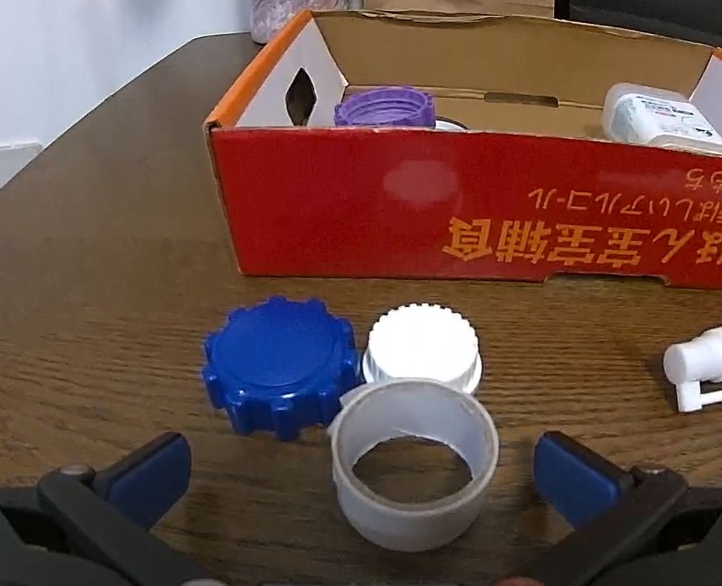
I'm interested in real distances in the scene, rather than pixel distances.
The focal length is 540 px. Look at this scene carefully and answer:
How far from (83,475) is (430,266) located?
0.16 meters

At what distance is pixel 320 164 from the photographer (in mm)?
195

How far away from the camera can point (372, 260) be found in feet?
0.74

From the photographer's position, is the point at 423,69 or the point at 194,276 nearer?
the point at 194,276

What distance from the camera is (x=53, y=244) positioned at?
27.0cm

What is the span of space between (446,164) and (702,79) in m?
0.33

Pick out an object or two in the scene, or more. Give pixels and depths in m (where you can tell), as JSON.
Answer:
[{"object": "table", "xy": [42, 269], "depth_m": 0.253}, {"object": "white flat bottle", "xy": [662, 114], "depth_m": 0.275}, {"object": "red cardboard box", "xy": [513, 205], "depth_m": 0.201}, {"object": "white ribbed cap", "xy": [425, 345], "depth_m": 0.181}, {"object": "purple ring cap", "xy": [384, 108]}, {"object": "blue lid", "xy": [278, 374], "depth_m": 0.172}]

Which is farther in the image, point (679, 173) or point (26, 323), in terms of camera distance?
point (26, 323)

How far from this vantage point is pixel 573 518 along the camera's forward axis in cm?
11.3

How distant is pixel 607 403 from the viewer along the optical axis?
17.9 centimetres

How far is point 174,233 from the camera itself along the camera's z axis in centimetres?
27.0

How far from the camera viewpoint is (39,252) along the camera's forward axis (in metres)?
0.27

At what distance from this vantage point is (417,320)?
0.624 ft

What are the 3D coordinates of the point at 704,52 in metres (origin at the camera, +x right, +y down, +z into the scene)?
(0.281, -0.200, 0.345)

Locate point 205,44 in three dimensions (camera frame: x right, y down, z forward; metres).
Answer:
(-0.186, -0.299, 0.581)

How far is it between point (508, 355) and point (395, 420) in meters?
0.06

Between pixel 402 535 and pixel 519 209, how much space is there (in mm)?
129

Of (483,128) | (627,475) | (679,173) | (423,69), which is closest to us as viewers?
(627,475)
